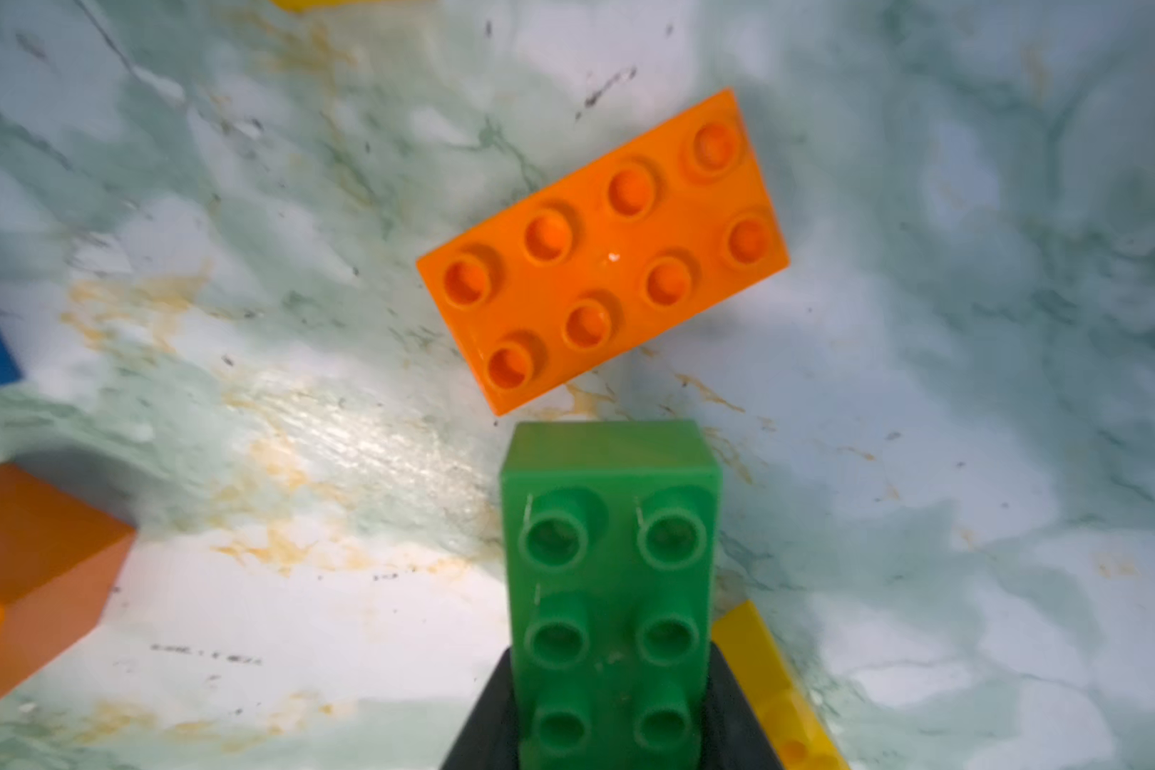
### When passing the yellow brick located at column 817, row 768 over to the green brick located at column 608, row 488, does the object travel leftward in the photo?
Yes.

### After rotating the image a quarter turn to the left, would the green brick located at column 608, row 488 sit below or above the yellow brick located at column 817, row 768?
Below.

